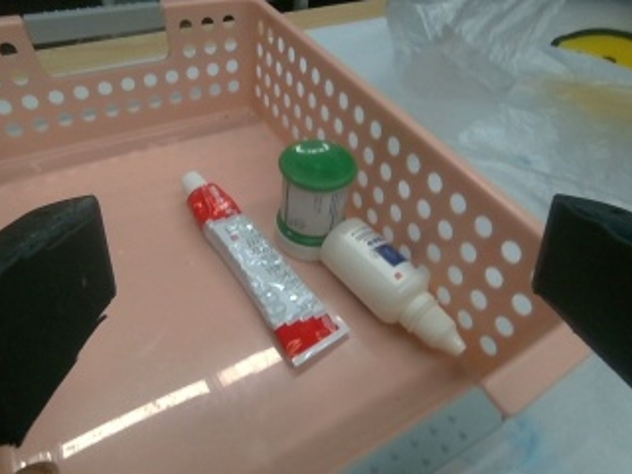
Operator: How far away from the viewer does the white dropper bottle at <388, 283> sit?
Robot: 20.1 centimetres
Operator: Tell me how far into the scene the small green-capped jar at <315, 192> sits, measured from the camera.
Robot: 20.7 centimetres
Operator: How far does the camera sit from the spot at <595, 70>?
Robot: 42.7 centimetres
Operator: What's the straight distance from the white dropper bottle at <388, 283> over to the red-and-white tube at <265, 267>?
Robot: 6.3 centimetres
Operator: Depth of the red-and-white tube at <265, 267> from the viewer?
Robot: 22.0 centimetres
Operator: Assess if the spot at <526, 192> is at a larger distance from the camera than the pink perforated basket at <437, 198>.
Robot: Yes
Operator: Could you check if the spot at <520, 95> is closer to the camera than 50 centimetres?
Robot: Yes
